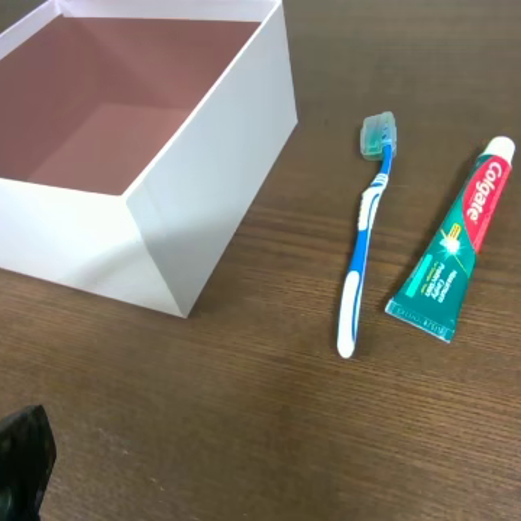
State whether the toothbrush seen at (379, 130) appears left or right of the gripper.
The answer is right.
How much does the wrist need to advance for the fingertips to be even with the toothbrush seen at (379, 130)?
It's 26.2 cm.
